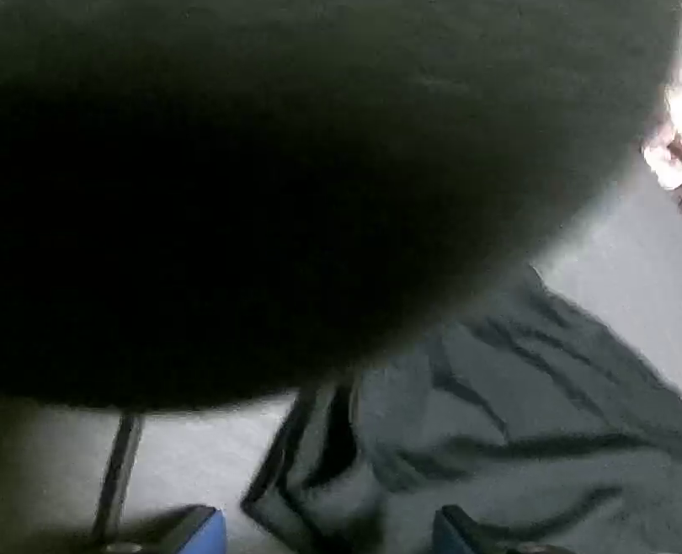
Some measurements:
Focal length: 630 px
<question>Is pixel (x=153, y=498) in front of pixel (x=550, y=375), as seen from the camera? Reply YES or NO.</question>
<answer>YES.</answer>
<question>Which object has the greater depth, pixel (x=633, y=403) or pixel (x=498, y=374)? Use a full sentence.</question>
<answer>When pixel (x=633, y=403) and pixel (x=498, y=374) are compared by camera distance, the farther is pixel (x=633, y=403).</answer>
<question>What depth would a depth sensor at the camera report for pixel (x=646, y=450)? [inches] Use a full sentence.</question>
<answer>Pixel (x=646, y=450) sits 10.1 in from the camera.</answer>
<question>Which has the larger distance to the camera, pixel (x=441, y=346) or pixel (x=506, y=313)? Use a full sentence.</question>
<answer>Of pixel (x=441, y=346) and pixel (x=506, y=313), the more remote from the camera is pixel (x=506, y=313).</answer>
